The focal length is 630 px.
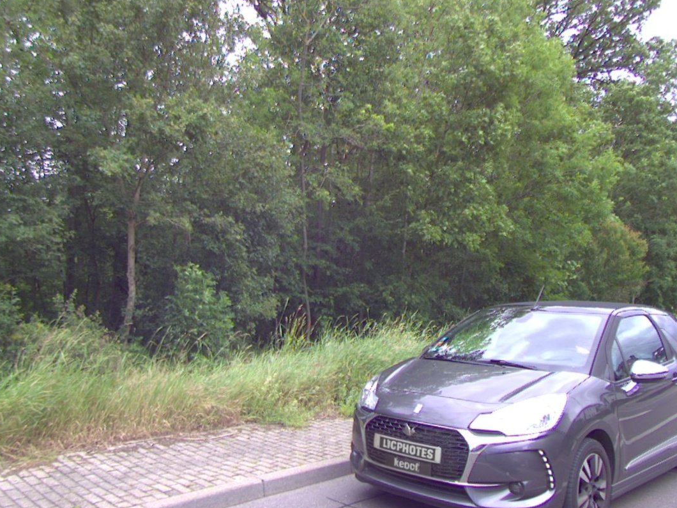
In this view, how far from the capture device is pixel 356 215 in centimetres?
1808

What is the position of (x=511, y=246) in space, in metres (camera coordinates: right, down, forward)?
(5.43, -0.20, 21.39)

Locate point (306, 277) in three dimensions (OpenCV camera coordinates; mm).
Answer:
(-1085, 751, 20627)

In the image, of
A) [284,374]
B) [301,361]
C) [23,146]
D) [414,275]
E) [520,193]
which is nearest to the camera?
[284,374]

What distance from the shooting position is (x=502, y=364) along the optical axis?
15.3 feet

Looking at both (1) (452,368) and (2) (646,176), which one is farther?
(2) (646,176)

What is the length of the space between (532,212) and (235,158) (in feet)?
44.8

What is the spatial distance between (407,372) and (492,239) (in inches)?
572

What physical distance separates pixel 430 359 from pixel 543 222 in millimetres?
16270

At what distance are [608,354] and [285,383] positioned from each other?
352 centimetres

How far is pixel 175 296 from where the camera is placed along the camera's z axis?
36.3 feet

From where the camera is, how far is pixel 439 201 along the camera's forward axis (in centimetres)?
1835

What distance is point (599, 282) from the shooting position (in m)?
25.0

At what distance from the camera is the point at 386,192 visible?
65.0ft

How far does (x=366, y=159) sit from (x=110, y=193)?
427 inches

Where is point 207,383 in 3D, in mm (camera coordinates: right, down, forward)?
(-1358, 1292, 6409)

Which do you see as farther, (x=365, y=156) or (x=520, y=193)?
(x=520, y=193)

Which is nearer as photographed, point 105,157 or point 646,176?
point 105,157

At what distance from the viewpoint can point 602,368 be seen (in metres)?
4.56

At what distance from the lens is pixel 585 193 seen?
67.4ft

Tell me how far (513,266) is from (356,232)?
6551mm

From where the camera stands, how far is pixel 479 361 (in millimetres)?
4680

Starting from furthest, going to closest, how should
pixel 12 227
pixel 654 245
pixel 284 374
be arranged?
pixel 654 245 > pixel 12 227 > pixel 284 374
